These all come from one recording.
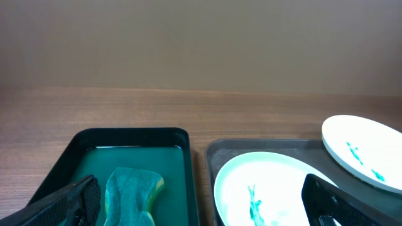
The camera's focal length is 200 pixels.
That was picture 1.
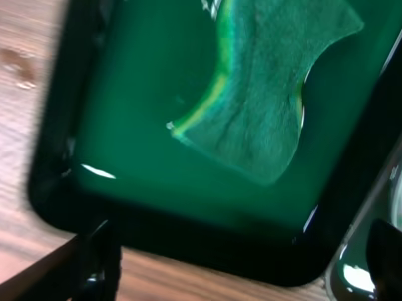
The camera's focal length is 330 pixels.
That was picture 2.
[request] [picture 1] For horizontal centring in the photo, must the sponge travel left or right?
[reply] right
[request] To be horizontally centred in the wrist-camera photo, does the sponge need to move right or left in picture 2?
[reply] left
